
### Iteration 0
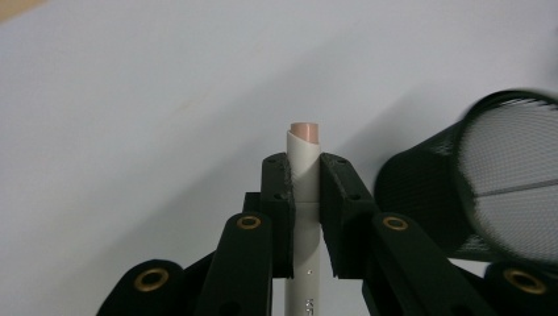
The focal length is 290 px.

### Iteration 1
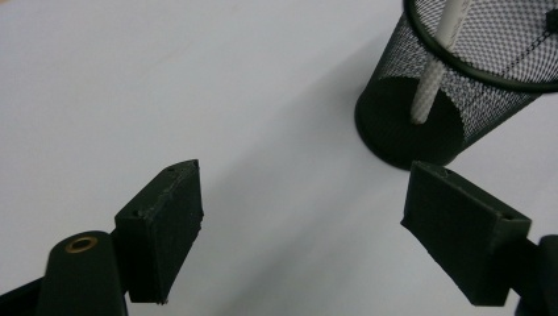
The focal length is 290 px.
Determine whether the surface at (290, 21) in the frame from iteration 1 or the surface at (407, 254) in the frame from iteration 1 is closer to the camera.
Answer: surface at (407, 254) in the frame from iteration 1
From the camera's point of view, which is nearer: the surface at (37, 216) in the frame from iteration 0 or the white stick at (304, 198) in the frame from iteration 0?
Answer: white stick at (304, 198) in the frame from iteration 0
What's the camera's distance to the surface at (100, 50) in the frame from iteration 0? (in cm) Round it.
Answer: 23
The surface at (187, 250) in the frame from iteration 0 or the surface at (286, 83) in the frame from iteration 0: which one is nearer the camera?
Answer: surface at (187, 250) in the frame from iteration 0
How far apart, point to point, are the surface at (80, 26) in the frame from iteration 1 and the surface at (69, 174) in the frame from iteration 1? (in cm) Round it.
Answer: 14
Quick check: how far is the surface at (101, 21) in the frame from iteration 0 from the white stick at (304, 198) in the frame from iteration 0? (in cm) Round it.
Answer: 25
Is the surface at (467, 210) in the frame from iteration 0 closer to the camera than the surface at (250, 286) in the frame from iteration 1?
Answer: Yes.
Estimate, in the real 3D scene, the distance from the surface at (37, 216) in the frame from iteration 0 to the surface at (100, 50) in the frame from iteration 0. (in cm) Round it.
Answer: 14
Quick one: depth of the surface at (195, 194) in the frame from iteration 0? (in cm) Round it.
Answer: 21
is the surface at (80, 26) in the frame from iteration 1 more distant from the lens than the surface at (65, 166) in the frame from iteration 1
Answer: Yes.
